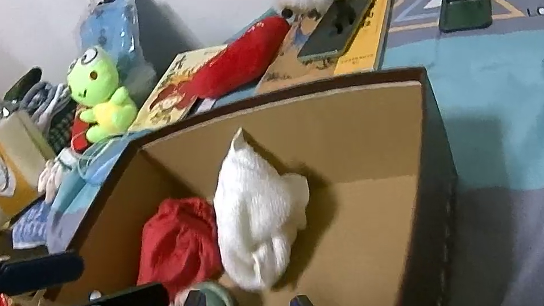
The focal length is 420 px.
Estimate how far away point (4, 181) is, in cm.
80.3
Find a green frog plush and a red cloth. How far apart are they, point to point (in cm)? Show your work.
Green frog plush: at (98, 90), depth ≈ 72.2 cm
Red cloth: at (177, 238), depth ≈ 38.6 cm
Gap across the image ≈ 31.8 cm
Depth gap = 72.2 − 38.6 = 33.6 cm
Straight-line distance = √(gap across the image² + depth gap²) = √(31.8² + 33.6²) = 46.3 cm
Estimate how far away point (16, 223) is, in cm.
85.3
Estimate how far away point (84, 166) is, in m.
0.754
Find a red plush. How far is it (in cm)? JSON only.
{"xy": [245, 56], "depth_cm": 60.1}
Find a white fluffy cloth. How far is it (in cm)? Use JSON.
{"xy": [258, 210], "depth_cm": 33.1}
